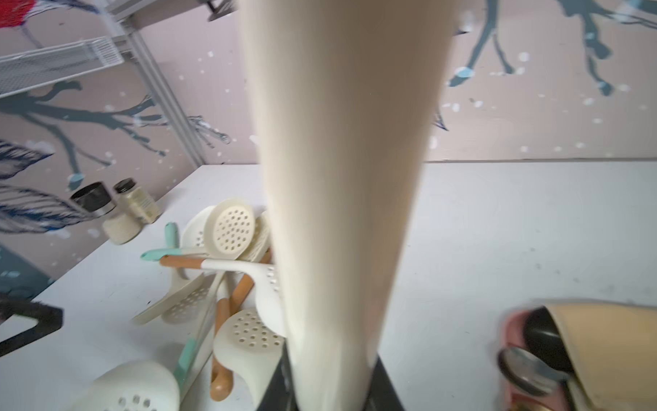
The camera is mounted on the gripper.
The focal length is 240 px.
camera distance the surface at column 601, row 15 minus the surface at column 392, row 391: 28.2 cm
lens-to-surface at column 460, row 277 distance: 31.1 cm
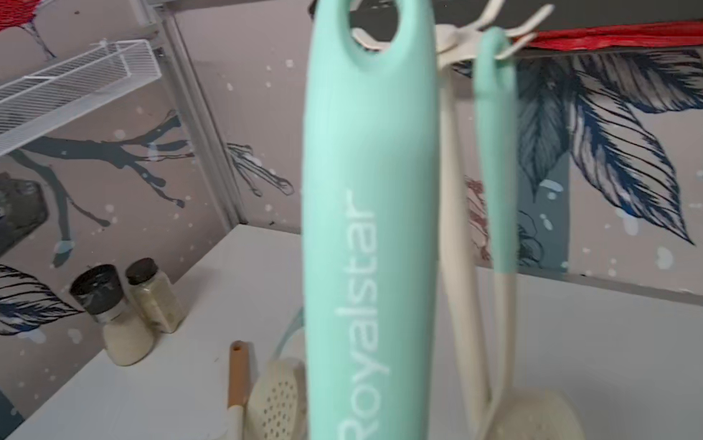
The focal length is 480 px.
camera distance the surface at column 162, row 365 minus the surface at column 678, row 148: 13.6 cm
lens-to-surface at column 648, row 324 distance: 55.8 cm
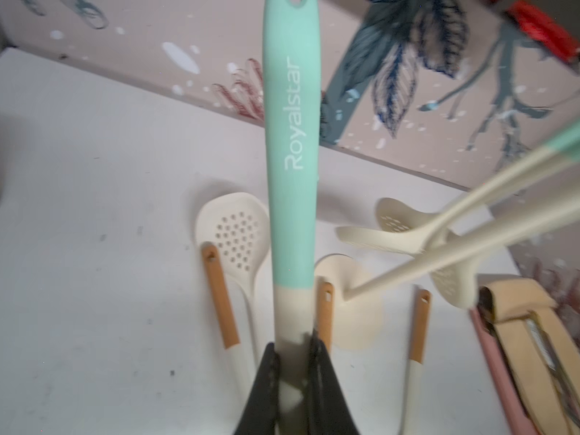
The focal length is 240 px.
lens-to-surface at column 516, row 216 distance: 19.5 cm
